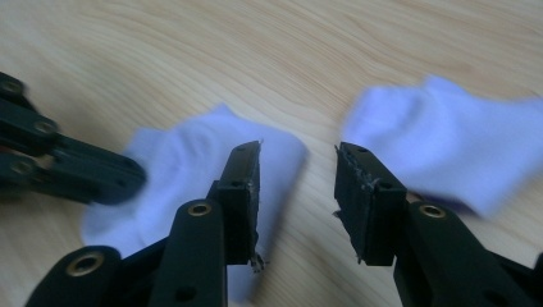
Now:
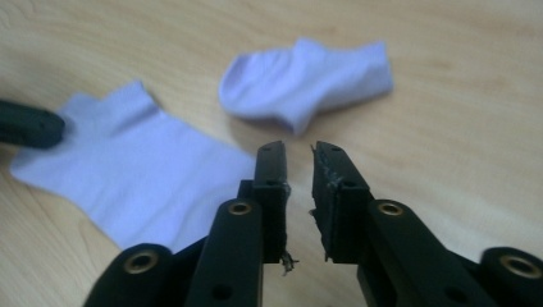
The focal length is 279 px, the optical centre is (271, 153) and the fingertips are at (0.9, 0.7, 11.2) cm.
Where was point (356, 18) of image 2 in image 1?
[497, 57]
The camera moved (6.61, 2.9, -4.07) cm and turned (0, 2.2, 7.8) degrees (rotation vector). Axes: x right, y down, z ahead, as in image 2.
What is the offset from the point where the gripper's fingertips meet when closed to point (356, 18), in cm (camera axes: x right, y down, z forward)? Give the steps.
Match in image 1: (497, 57)
Lens distortion: small
Without the rotation = (497, 57) rotated by (0, -2.2, -7.8) degrees = (465, 32)
Shift in x = 465 - 356 = 109 px
Pixels from centre = 465 - 271 = 194 px
Depth = (focal length · move right - pixels from centre · move ahead) / shift = (279 · 6.61 - 194 · (-4.07)) / 109 = (1844.19 - (-789.58)) / 109 = 2633.77 / 109 = 24.2 cm
Right of the camera = (x - centre x) · depth / focal length = (356 - 271) · 24.2 / 279 = 7.4 cm
Down from the camera = (y - centre y) · depth / focal length = (18 - 153) · 24.2 / 279 = -11.7 cm
From the fingertips = (right, down, depth) - fingertips = (7.4, -11.7, 24.2) - (0.9, 0.7, 11.2) = (6.5, -12.4, 13.0) cm
Between the fingers? no
